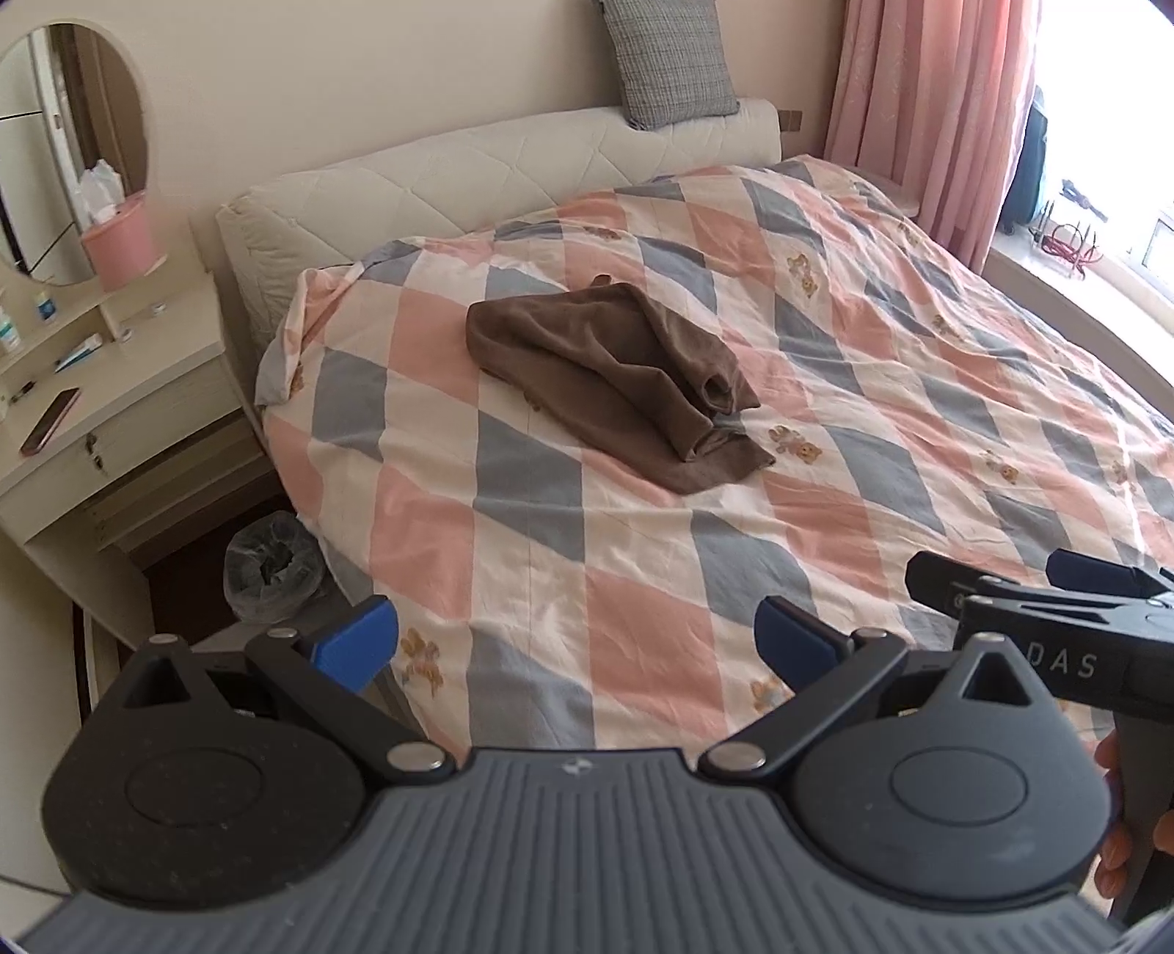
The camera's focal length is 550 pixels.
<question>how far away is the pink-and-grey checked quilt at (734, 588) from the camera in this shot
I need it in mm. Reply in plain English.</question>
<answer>From the viewpoint of this photo, the pink-and-grey checked quilt at (734, 588) is 539 millimetres away.</answer>
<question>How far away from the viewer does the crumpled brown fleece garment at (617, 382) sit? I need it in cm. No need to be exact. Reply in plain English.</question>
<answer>The camera is separated from the crumpled brown fleece garment at (617, 382) by 64 centimetres.</answer>
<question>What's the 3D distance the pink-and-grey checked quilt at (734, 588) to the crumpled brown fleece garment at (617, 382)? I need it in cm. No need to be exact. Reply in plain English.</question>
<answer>In the real scene, the pink-and-grey checked quilt at (734, 588) and the crumpled brown fleece garment at (617, 382) are separated by 27 centimetres, point to point.</answer>
